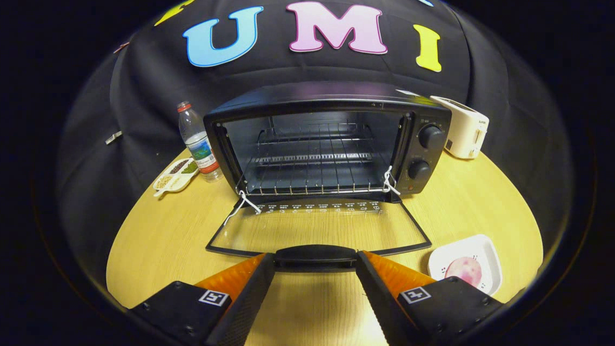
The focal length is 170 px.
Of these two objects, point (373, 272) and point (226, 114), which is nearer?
point (373, 272)

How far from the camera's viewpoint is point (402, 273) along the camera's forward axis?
0.087 m

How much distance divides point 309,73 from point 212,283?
0.694 meters

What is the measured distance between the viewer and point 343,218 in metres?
0.280

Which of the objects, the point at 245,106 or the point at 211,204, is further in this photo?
the point at 211,204

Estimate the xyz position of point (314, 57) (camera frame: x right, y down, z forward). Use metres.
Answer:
(0.019, -0.485, 0.499)

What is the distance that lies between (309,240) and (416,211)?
200mm

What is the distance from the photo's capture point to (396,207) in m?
0.281

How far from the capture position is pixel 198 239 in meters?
0.263

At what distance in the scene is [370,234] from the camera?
0.800 ft

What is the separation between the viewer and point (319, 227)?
0.271m

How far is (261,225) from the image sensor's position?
288 mm

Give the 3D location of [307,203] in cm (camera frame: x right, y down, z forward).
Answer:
(-0.1, 6.5, 32.0)

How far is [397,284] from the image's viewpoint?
0.074m

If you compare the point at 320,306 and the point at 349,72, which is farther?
the point at 349,72

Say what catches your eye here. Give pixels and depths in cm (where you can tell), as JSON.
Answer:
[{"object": "clear water bottle", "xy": [197, 141]}, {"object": "white square plate", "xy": [487, 251]}, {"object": "black toaster oven", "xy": [422, 142], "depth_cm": 20.1}, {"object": "white toaster", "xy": [466, 126]}, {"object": "round table", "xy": [155, 240]}]

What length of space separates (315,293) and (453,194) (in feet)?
1.126

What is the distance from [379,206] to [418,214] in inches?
3.04
